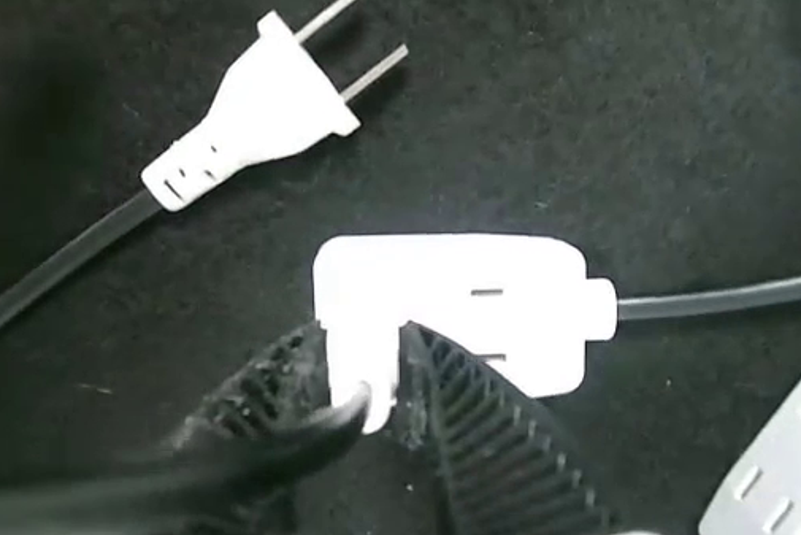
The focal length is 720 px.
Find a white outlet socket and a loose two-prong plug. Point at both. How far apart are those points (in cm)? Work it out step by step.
White outlet socket: at (451, 307), depth ≈ 13.8 cm
Loose two-prong plug: at (262, 100), depth ≈ 12.5 cm
Difference across the image ≈ 5.0 cm
Depth difference = 13.8 − 12.5 = 1.3 cm
Distance = √(difference across the image² + depth difference²) = √(5.0² + 1.3²) = 5.2 cm
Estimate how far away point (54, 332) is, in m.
0.14
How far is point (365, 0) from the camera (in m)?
0.13
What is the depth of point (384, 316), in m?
0.14
